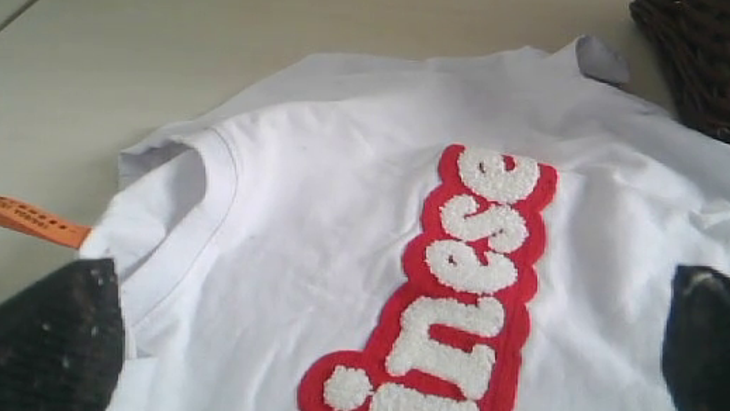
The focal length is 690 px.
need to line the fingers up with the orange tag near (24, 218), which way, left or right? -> Pretty sure it's left.
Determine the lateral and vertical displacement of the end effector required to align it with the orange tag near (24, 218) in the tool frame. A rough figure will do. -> The gripper should go 17 cm to the left and 8 cm down.
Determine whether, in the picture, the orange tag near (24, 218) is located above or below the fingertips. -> In the picture, the orange tag near (24, 218) is above the fingertips.
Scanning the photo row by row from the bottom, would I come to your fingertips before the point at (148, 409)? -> No.
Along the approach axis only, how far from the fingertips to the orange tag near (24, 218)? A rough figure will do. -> 18 cm ahead.
